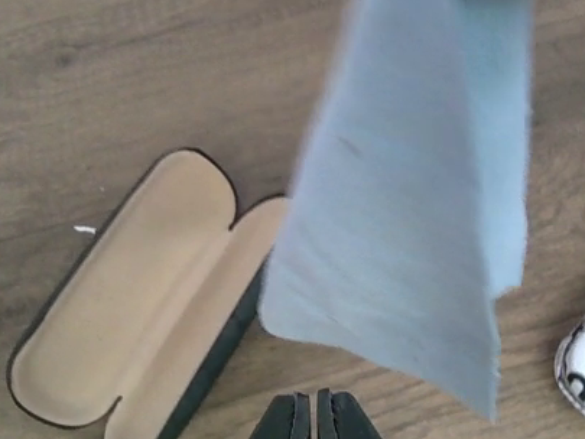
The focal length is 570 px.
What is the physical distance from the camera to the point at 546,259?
320mm

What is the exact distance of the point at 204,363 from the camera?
10.28 inches

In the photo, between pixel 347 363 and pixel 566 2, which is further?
pixel 566 2

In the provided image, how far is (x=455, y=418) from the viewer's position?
0.287 metres

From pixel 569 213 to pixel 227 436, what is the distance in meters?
0.234

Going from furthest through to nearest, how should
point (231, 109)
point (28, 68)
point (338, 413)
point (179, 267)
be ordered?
point (28, 68) → point (231, 109) → point (179, 267) → point (338, 413)

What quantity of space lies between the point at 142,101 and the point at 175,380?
0.678 ft

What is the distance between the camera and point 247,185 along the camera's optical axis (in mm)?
359

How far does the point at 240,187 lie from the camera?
0.358 meters

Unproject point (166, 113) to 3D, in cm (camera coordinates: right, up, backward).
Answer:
(-8.6, 7.3, -39.0)

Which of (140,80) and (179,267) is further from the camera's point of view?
(140,80)

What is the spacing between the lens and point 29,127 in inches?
15.53

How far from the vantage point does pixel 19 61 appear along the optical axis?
16.66 inches

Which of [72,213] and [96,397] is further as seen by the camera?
[72,213]

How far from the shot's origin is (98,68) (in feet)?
1.354

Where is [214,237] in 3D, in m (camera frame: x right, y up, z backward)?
(-0.045, -0.011, -0.334)

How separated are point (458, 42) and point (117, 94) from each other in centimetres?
37.5

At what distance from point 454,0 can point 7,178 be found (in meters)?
0.380

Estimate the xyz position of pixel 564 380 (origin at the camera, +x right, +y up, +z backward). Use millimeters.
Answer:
(133, -79, -272)

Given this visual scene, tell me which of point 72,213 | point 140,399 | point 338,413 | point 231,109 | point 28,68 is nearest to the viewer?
point 338,413

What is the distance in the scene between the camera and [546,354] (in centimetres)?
29.7

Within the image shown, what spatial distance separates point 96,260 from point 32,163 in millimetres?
125

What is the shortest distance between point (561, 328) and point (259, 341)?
0.165 meters
